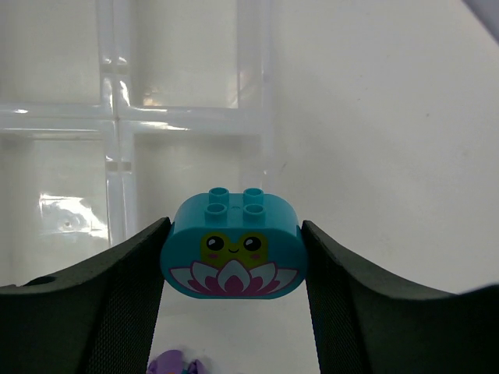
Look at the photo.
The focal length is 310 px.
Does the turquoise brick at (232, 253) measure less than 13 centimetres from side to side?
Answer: Yes.
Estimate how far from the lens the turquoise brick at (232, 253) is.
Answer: 12.4 centimetres.
